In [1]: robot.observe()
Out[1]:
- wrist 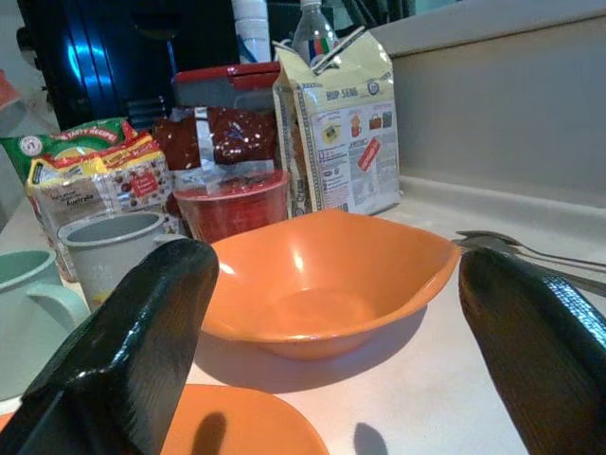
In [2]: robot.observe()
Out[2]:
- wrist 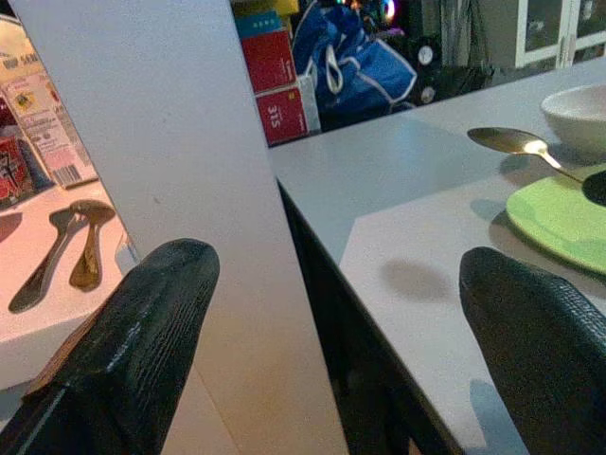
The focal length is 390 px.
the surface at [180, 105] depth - 0.208 meters.
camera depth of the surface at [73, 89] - 0.195 meters.
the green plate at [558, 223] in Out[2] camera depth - 0.339 meters.
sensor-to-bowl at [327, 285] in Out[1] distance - 0.339 meters.
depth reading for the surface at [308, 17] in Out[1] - 0.519 meters.
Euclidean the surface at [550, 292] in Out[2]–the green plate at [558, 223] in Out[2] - 0.321 meters.
